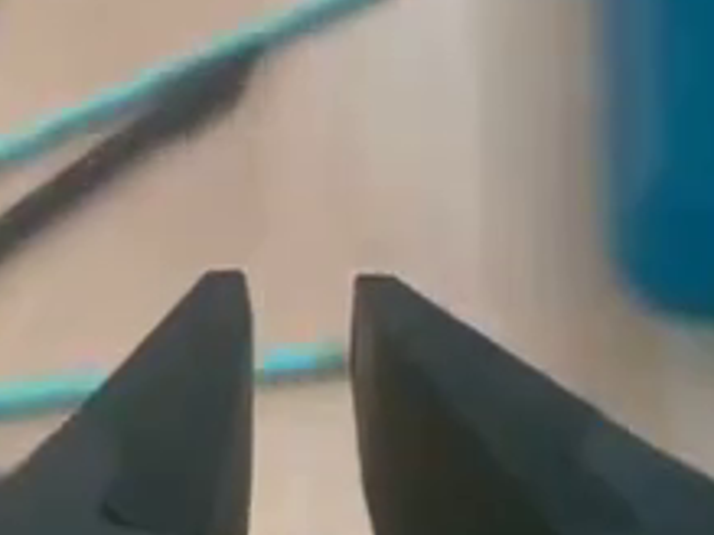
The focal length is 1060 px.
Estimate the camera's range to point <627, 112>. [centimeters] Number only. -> 31.0
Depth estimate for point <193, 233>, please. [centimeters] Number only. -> 31.9
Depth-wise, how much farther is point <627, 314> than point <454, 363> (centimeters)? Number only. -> 23.2
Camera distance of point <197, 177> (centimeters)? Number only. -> 32.9
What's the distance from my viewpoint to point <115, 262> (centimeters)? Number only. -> 31.1
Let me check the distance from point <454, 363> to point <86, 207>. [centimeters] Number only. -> 25.3
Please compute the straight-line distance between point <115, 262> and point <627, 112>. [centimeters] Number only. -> 15.4
